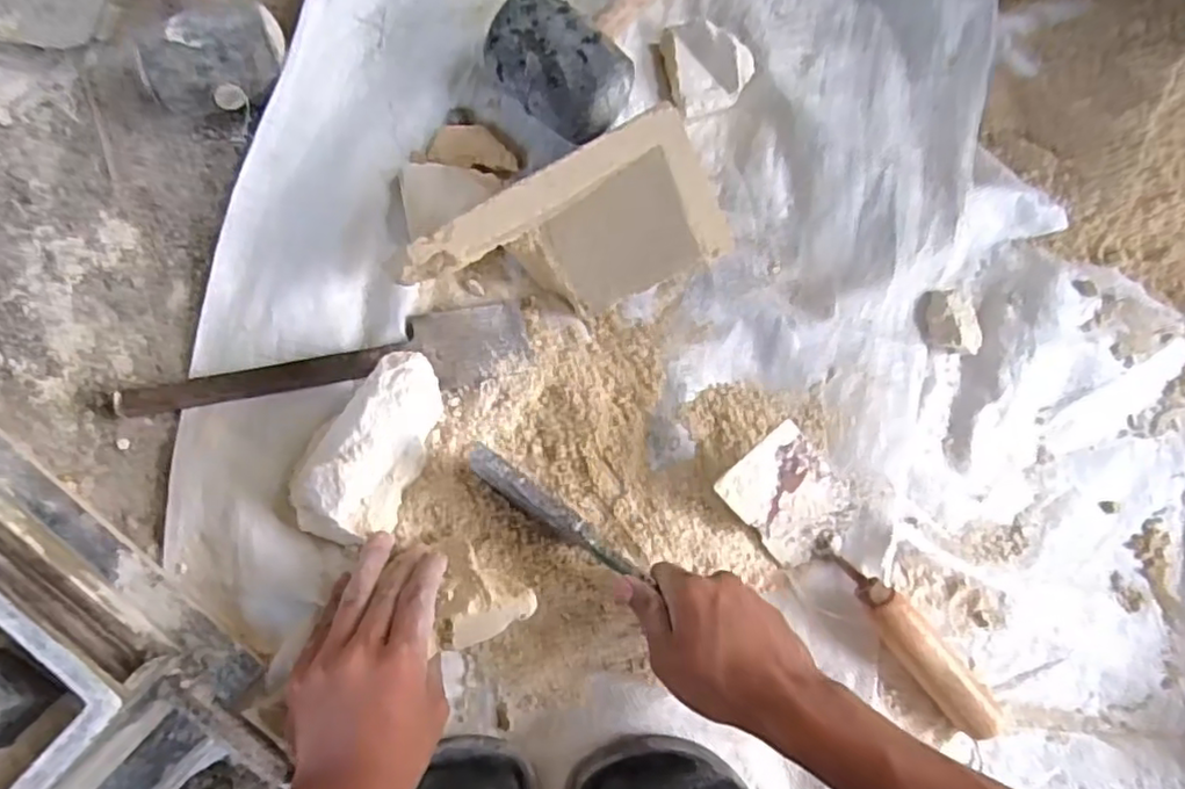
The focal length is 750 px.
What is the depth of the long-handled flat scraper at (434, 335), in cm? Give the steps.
Edges: (106, 408), (526, 337)
True size: about 29.6 cm
Apparent size = sqrt((526 - 106)^2 + (408 - 337)^2) = 426 px
Distance = focal length * true size / apparent size = 750 * 29.6 / 426 = 52.1 cm
